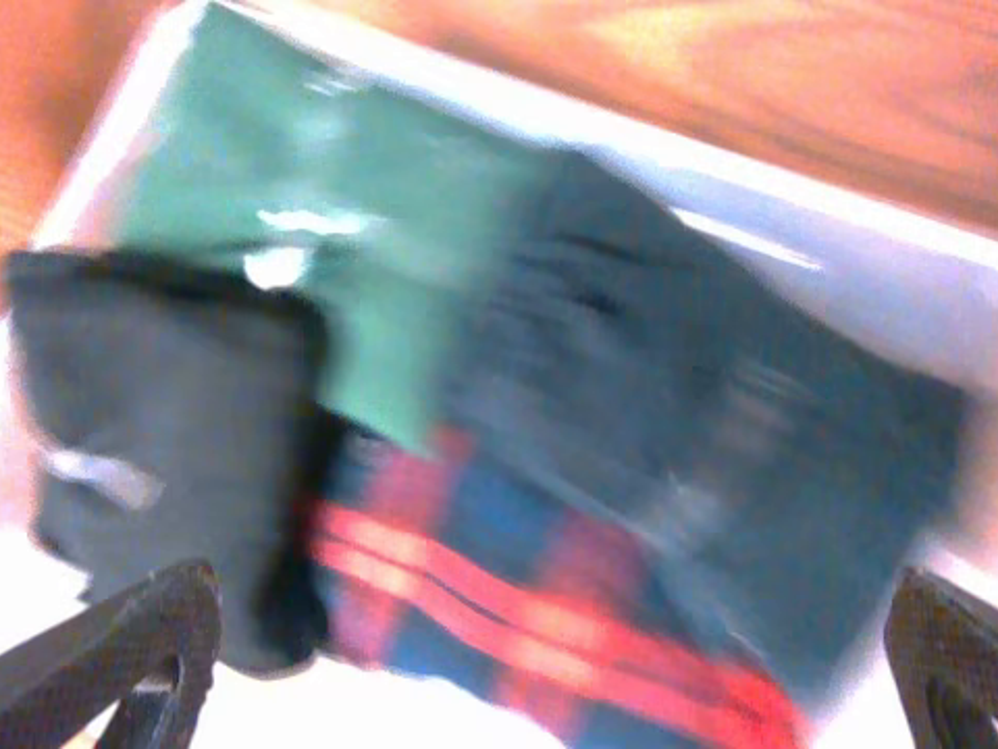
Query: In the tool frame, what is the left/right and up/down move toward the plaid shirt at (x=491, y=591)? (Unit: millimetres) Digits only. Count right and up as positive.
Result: -24, -107
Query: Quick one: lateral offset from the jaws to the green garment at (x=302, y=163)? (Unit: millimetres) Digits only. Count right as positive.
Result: -94
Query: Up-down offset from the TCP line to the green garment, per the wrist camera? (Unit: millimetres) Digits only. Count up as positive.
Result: +38
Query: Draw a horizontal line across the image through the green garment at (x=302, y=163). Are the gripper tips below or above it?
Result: below
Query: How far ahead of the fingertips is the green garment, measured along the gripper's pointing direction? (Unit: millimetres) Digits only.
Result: 186
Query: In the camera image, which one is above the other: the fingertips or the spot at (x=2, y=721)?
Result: the fingertips
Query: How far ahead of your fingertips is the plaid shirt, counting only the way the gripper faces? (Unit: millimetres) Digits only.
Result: 122
